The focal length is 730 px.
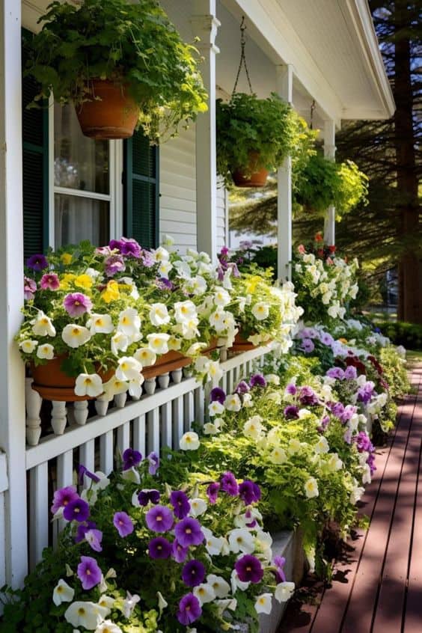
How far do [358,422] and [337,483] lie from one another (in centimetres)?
105

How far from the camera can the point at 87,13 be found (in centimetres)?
277

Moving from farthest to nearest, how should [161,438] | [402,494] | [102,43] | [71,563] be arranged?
[402,494] > [161,438] > [102,43] > [71,563]

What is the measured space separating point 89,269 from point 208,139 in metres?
1.45

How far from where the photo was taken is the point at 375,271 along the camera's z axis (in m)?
17.7

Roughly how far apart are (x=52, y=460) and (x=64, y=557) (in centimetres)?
63

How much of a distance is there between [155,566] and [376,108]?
26.9 feet

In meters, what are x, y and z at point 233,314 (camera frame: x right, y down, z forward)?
(0.10, -0.01, 3.32)

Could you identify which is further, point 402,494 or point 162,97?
point 402,494

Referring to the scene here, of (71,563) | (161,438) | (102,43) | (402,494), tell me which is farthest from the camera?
(402,494)

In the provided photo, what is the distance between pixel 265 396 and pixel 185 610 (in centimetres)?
194

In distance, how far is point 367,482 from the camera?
4336 mm

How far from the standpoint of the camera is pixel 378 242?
1559 cm

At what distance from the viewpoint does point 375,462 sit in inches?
207

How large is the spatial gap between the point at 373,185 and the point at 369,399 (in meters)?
10.9

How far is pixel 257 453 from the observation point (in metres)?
3.26

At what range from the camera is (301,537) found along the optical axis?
3.22 meters

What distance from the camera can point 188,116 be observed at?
3.24 m

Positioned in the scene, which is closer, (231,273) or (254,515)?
(254,515)

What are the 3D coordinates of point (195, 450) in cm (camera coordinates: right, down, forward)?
(-7, 59, 323)

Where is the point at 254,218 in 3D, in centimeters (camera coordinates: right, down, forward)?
(103, -229, 1720)

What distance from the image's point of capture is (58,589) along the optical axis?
1.97 m

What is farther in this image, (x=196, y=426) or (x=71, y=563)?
(x=196, y=426)
